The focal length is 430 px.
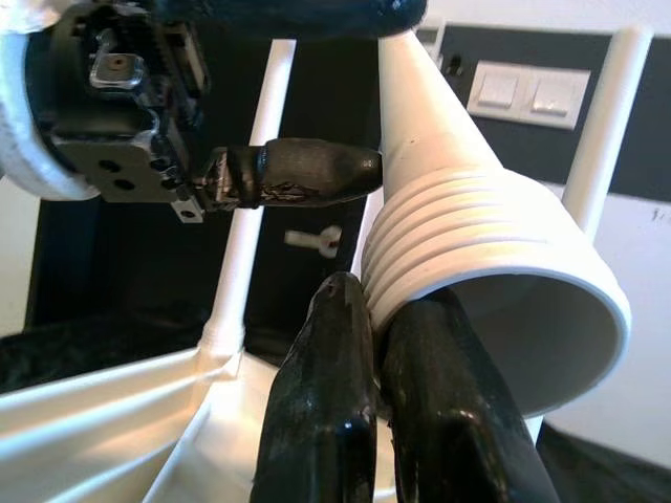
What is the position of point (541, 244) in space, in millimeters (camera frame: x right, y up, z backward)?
(34, 0, -70)

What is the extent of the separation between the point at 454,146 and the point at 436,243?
0.154 feet

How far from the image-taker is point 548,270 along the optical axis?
0.067 metres

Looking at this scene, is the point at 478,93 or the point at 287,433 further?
the point at 478,93

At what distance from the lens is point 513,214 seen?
76mm

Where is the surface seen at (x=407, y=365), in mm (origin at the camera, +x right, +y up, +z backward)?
(11, -18, -65)

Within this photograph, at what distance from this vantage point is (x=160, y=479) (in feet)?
0.858

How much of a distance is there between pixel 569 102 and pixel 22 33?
740mm

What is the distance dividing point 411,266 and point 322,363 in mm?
24

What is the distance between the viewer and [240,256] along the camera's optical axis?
0.485 m

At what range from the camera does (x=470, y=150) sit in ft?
0.351

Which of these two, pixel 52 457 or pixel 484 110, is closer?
pixel 52 457

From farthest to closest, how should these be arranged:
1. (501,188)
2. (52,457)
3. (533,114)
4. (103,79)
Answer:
(533,114)
(52,457)
(103,79)
(501,188)

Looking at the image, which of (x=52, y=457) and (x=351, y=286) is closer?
(x=351, y=286)

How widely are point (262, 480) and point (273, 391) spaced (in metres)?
0.014

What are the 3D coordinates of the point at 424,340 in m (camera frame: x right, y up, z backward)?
(0.014, -0.015, -0.065)

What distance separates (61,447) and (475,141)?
0.300 meters

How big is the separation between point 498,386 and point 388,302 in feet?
0.073

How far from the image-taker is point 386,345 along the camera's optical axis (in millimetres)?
76

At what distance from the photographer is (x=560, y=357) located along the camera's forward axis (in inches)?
3.52

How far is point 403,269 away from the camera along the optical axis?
7.5 cm

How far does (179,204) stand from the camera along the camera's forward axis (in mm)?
164

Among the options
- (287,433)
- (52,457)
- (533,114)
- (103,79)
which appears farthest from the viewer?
(533,114)
